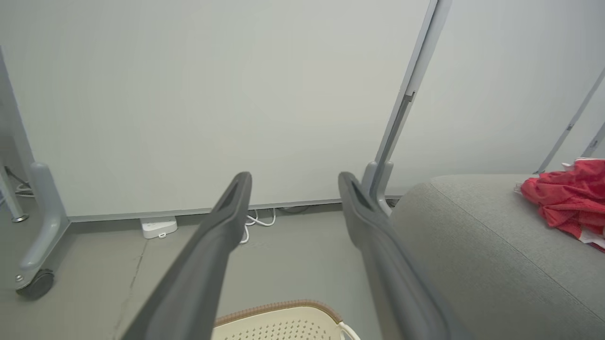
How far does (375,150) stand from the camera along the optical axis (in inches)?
32.64

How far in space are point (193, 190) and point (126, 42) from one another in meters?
0.40

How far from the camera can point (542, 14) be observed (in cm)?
73.8

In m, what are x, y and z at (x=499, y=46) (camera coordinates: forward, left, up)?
(0.759, -0.677, 0.396)

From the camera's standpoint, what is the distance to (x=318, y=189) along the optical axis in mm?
834

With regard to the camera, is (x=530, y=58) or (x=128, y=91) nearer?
(x=128, y=91)

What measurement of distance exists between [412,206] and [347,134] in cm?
29.9

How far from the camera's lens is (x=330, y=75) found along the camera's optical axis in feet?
2.10

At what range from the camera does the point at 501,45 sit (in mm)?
757

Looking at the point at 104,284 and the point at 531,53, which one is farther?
the point at 531,53

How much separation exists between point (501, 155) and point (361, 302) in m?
1.00

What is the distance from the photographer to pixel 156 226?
0.69 metres

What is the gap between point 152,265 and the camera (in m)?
0.60

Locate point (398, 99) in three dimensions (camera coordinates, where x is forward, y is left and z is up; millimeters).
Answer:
(753, -315, 206)

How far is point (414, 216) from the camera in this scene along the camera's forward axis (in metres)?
0.56

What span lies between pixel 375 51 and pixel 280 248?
65.4 cm

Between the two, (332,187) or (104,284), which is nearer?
(104,284)
